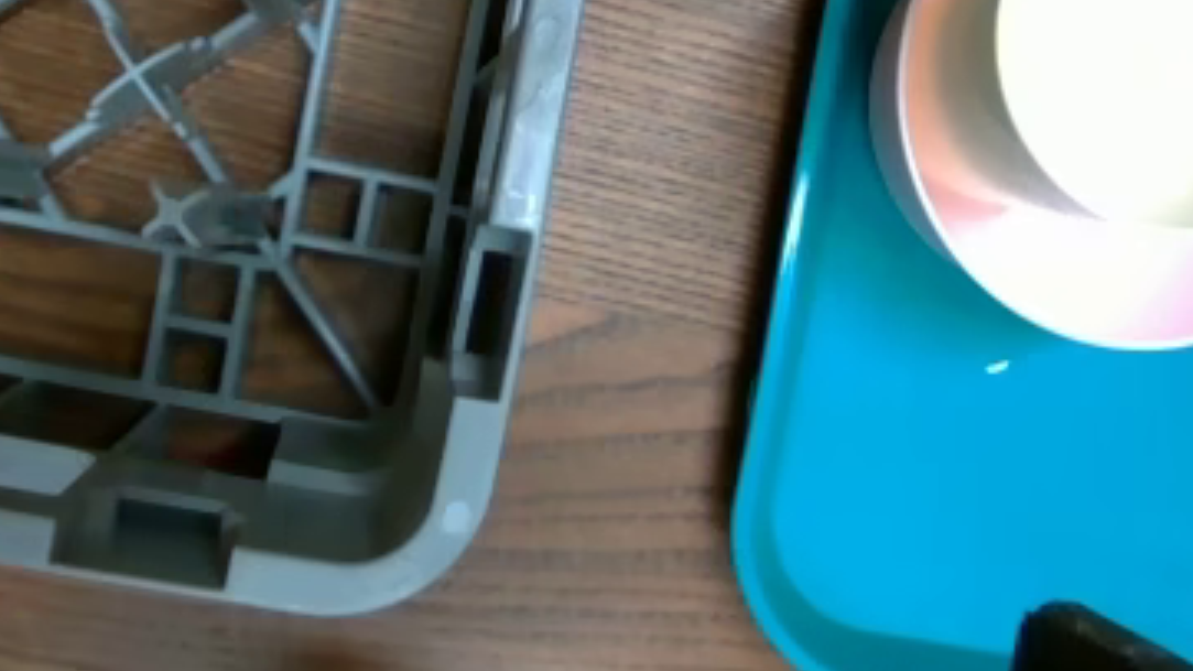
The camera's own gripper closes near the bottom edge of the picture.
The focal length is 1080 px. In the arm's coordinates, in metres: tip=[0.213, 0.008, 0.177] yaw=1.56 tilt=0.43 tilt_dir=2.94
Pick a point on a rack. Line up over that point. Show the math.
Rack: at (104, 163)
Where the gripper would land: (450, 455)
Gap right in the picture: about -0.085 m
Gap up in the picture: about 0.053 m
Picture right, in the arm's axes = (cos(yaw), sin(yaw)) = (cos(1.56), sin(1.56)) = (0.011, 1.000)
Picture up, in the arm's axes = (-sin(yaw), cos(yaw)) = (-1.000, 0.011)
Move = gap right * picture right + gap up * picture up = -0.085 * (0.011, 1.000) + 0.053 * (-1.000, 0.011) = (-0.054, -0.084) m
Target = tip + move = (0.213, 0.008) + (-0.054, -0.084) = (0.159, -0.076) m
Distance to move = sqrt((-0.054)^2 + (-0.084)^2) = 0.100 m
Lined up already (within 0.02 m)? 0.100 >= 0.02, so no
